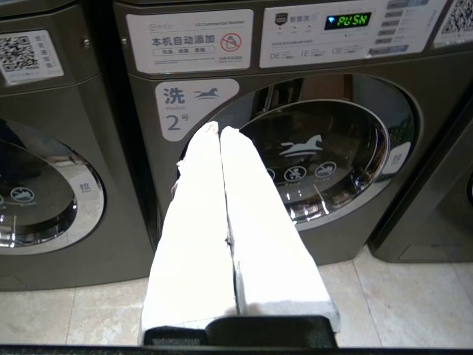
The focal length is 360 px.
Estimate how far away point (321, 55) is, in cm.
58.8
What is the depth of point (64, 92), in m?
0.634
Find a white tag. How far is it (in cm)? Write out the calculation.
Pixel: (184, 41)
Endpoints: (131, 44), (251, 39)
Apparent size = sqrt((251 - 131)^2 + (44 - 39)^2) = 120 px
True size ≈ 18.8 cm
Depth = focal length * true size / apparent size = 360 * 18.8 / 120 = 56.4 cm
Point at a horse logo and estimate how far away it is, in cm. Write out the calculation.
Pixel: (299, 148)
Endpoints: (280, 152), (316, 144)
Apparent size = sqrt((316 - 280)^2 + (152 - 144)^2) = 37 px
True size ≈ 8.0 cm
Depth = focal length * true size / apparent size = 360 * 8.0 / 37 = 77.8 cm
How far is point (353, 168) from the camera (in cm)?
85.6
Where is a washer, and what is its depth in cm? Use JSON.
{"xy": [462, 219], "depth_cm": 100.7}
